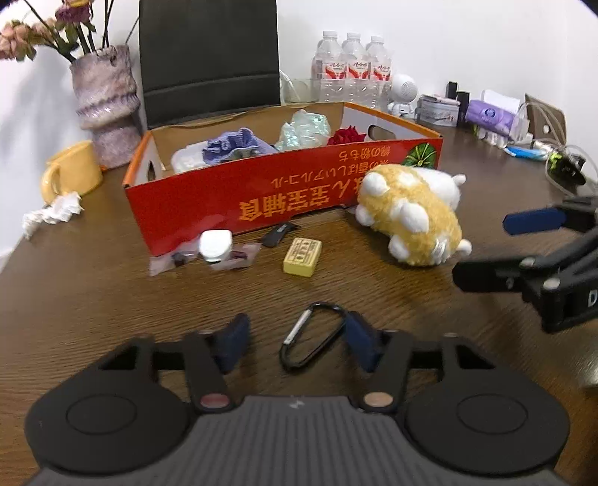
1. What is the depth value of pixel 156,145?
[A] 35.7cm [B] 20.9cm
A
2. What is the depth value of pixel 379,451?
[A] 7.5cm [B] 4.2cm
B
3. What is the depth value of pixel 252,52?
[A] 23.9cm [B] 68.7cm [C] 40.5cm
C
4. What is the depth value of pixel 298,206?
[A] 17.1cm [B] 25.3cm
B
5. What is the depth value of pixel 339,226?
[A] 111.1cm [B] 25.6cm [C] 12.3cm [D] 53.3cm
B
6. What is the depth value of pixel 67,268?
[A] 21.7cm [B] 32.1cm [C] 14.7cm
A
